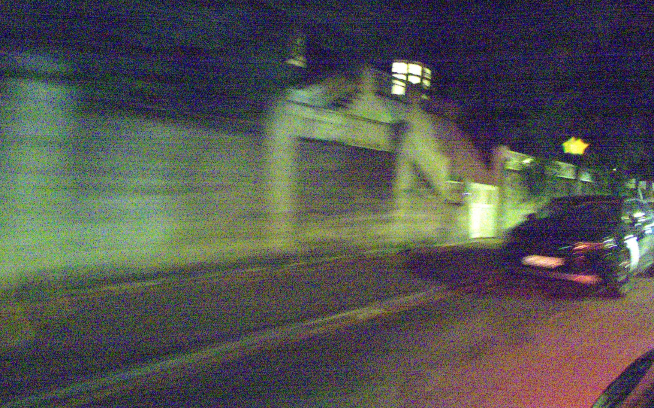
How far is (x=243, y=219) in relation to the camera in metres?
6.35

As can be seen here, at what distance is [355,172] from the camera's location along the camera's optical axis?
26.7 ft

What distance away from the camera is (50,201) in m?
4.63

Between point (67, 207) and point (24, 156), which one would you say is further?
point (67, 207)

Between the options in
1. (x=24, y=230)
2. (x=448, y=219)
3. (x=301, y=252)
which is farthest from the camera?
(x=448, y=219)

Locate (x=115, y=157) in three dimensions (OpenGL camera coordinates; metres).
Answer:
(-2.90, 0.61, -5.08)

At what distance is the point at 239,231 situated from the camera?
631 cm

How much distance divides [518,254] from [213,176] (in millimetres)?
5277

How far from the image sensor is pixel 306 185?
720cm

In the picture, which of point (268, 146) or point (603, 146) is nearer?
point (268, 146)

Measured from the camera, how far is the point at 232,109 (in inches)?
239

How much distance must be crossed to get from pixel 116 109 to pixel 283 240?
336 cm

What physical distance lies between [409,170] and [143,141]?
6.21 meters

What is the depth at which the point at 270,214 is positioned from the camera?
6710mm

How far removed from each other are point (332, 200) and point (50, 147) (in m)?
4.72

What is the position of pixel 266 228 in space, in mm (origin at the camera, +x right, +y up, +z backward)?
(-1078, -414, -6629)

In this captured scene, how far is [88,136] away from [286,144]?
3.17 m

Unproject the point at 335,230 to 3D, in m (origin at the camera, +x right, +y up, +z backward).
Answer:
(0.19, -0.52, -7.75)

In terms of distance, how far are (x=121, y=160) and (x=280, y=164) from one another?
8.66 ft

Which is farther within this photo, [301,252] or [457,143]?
[457,143]

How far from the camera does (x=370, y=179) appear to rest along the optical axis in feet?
27.6

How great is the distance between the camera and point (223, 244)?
6141mm

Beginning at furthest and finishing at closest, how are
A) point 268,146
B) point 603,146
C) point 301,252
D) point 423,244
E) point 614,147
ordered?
point 603,146 > point 614,147 > point 423,244 > point 301,252 > point 268,146
